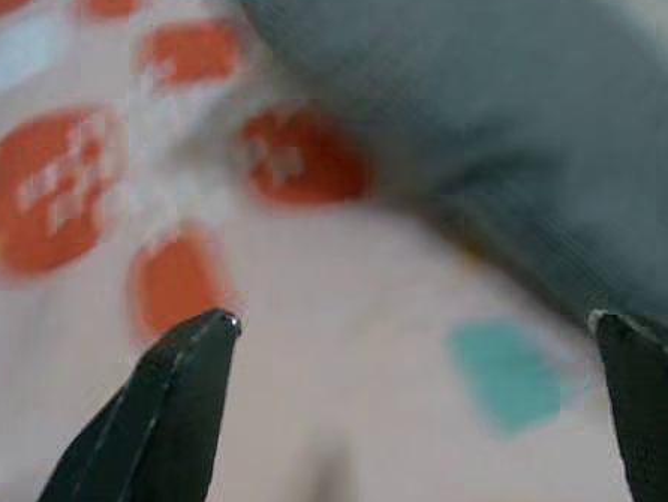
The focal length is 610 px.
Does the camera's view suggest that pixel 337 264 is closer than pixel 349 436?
No

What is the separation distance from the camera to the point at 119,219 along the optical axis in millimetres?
286

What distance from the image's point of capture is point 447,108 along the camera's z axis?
236mm

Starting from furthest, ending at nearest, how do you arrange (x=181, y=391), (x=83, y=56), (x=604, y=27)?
(x=83, y=56)
(x=604, y=27)
(x=181, y=391)

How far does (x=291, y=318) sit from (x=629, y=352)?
0.181 m

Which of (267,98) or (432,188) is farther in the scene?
(267,98)

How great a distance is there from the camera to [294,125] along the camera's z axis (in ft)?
1.059

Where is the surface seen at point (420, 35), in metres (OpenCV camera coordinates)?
(0.034, -0.083, 0.235)

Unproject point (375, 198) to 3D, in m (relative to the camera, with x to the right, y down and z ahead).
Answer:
(0.021, -0.026, 0.301)

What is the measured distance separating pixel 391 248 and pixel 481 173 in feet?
0.192

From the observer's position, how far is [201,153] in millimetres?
309

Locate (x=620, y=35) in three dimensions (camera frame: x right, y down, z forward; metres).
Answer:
(0.153, -0.115, 0.317)

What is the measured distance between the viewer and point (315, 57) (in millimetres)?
226

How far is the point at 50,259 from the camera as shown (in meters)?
0.278

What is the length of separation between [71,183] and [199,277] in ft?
0.280

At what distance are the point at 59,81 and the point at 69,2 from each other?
7.6 centimetres

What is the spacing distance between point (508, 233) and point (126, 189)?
0.588 ft

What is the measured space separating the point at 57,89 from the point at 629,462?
0.335 m

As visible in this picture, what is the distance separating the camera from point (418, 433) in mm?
247

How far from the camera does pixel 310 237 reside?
284 mm

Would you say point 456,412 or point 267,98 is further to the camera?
point 267,98

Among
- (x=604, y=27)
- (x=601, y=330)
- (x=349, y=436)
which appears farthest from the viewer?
(x=604, y=27)

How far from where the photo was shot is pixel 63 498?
2.64 inches
